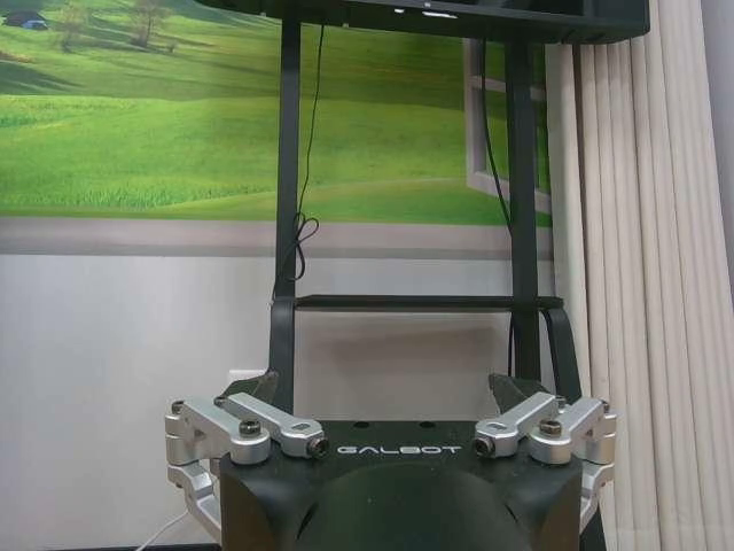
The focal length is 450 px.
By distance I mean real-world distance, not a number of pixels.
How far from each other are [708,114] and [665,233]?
11.89 inches

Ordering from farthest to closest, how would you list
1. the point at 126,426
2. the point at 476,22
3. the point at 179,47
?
the point at 179,47 > the point at 126,426 > the point at 476,22

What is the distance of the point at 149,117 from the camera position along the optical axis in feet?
3.371

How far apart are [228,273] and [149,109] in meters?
0.424

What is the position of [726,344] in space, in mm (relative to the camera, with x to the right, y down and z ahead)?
(784, 143, 954)

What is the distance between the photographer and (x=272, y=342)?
2.485 feet

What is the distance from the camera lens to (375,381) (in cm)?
102.3

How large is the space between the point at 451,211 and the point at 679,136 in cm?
52.9

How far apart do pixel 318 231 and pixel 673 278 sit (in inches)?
31.07

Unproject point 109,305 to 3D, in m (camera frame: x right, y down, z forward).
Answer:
(-0.556, 0.060, 0.984)

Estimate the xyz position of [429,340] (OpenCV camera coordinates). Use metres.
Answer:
(0.158, 0.144, 1.044)

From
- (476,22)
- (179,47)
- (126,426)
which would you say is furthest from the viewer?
(179,47)

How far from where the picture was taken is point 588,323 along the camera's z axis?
954mm

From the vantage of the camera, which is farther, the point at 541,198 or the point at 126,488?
the point at 541,198

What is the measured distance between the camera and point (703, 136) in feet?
3.286

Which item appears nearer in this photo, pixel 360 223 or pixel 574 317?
pixel 574 317

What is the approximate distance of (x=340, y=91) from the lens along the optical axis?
107.7 centimetres

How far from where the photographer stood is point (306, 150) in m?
1.056

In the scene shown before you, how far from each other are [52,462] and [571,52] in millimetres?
1455

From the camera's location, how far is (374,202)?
1061mm

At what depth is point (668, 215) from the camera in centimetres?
97.6

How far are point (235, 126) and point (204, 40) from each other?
22.4 cm

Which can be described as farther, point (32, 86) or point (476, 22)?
point (32, 86)
